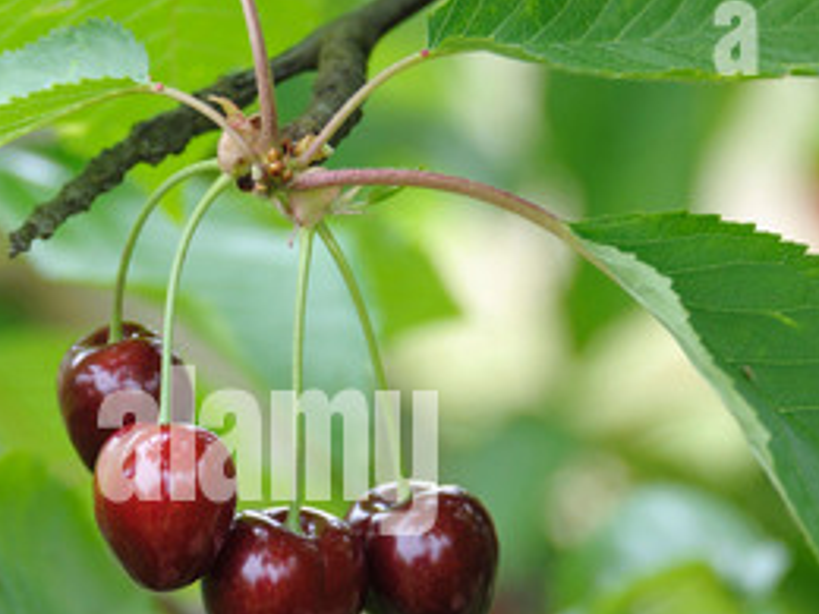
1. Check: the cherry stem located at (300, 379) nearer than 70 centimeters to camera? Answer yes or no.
Yes
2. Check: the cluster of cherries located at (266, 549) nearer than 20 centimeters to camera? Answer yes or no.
No
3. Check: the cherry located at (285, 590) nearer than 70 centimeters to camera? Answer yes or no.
Yes
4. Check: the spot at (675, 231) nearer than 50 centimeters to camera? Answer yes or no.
Yes
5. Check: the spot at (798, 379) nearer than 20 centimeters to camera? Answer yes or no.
No
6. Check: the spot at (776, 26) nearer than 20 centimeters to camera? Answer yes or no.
No
